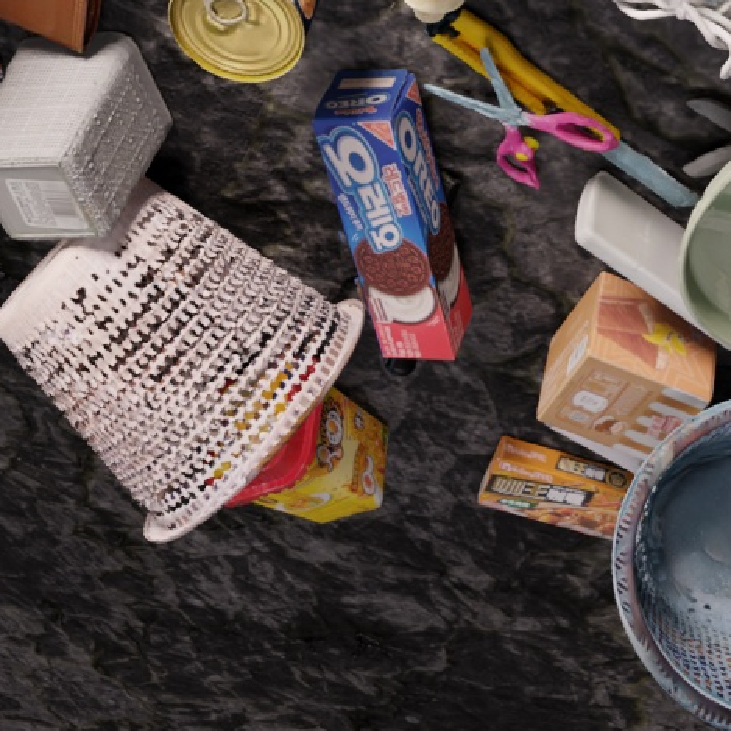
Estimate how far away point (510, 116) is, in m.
0.888
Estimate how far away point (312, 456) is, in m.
1.113
